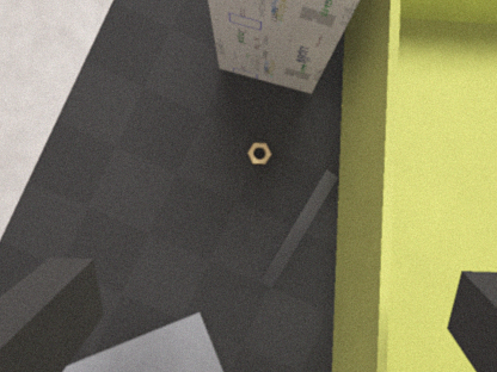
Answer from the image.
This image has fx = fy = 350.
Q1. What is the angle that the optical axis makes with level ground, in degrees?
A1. 84°

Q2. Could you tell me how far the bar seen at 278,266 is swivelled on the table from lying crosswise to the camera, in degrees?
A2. 59°

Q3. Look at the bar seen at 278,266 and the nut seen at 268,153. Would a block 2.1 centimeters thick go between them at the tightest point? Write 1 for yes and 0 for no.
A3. 1

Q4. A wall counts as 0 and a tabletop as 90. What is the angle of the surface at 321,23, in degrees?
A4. 0°

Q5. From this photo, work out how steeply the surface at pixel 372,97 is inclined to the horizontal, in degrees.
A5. 90°

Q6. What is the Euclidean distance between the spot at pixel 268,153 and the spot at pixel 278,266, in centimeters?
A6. 7.4 centimeters

